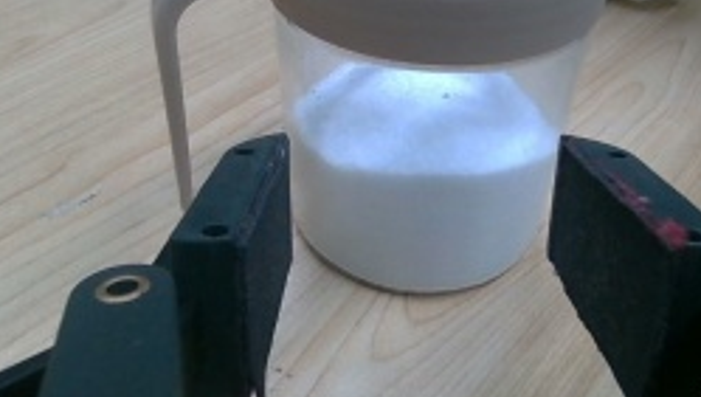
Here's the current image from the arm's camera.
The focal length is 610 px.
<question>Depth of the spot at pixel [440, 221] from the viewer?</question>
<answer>0.155 m</answer>
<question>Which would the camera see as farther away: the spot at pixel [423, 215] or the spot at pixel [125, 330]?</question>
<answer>the spot at pixel [423, 215]</answer>
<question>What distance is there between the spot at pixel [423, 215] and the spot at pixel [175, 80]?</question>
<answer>0.068 m</answer>
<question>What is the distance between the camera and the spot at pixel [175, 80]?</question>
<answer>0.139 m</answer>
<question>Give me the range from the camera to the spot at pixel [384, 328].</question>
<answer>0.166 m</answer>
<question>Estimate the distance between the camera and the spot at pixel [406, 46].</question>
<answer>0.118 m</answer>
